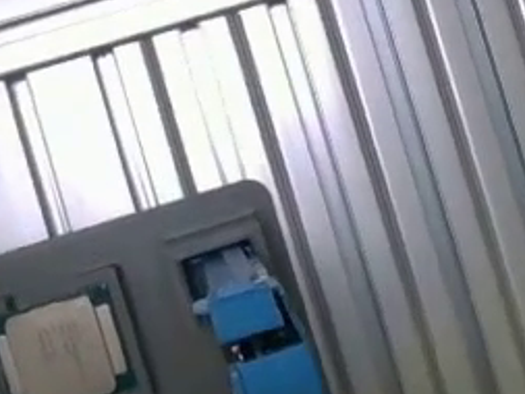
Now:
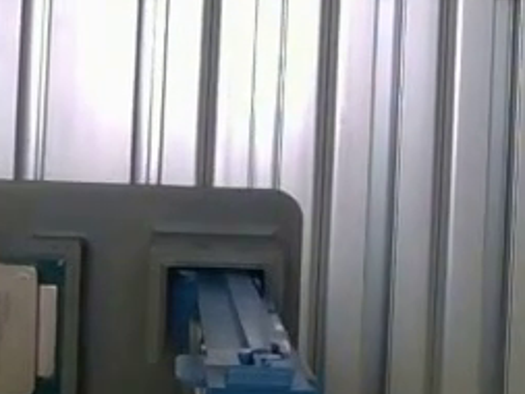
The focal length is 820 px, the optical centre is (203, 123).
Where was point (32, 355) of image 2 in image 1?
[106, 360]
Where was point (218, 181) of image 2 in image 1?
[200, 187]
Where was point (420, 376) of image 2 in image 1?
[397, 281]
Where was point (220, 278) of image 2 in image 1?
[219, 256]
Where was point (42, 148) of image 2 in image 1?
[63, 208]
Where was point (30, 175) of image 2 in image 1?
[60, 231]
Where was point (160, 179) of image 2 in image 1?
[157, 201]
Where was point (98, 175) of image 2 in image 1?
[110, 214]
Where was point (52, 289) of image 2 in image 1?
[105, 307]
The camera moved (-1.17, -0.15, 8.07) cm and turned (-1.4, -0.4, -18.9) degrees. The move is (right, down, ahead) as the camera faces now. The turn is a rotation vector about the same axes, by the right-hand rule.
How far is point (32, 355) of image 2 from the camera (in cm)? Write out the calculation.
Match in image 1: (106, 360)
Lens distortion: small
Corrected for the turn = (106, 360) rotated by (1.4, 0.4, 18.9) degrees = (45, 296)
Disparity in y = 296 - 355 = -59 px
Pixels from centre = 296 - 123 = 173 px
Depth = (focal length * move down - pixels from centre * move ahead) / disparity = (820 * (-0.15) - 173 * 8.07) / (-59) = (-123 - 1396.11) / (-59) = -1519.11 / (-59) = 25.7 cm
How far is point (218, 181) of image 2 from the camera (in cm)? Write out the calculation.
Match in image 1: (200, 187)
Lens distortion: small
Corrected for the turn = (200, 187) rotated by (1.4, 0.4, 18.9) degrees = (188, 164)
Disparity in x = 188 - 218 = -30 px
Pixels from centre = 188 - 203 = -15 px
Depth = (focal length * move right - pixels from centre * move ahead) / disparity = (820 * (-1.17) - (-15) * 8.07) / (-30) = (-959.4 - (-121.05)) / (-30) = -838.35 / (-30) = 27.9 cm
